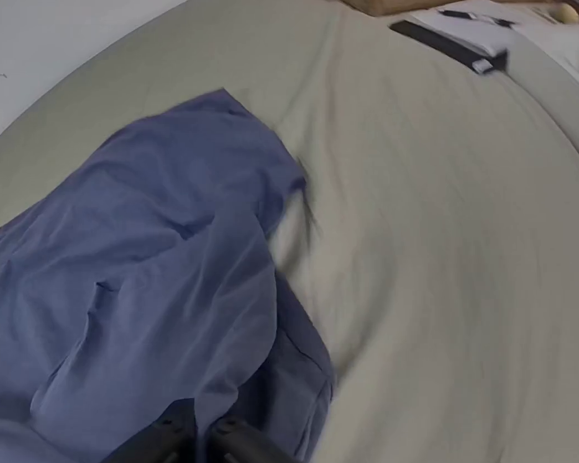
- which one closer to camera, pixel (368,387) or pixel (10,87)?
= pixel (368,387)
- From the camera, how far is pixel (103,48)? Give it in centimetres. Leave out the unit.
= 78.7
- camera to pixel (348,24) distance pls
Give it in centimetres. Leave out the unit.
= 42.0
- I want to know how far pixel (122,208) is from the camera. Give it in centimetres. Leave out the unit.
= 28.9
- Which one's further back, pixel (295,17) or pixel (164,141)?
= pixel (295,17)
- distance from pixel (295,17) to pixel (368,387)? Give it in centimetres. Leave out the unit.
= 54.0
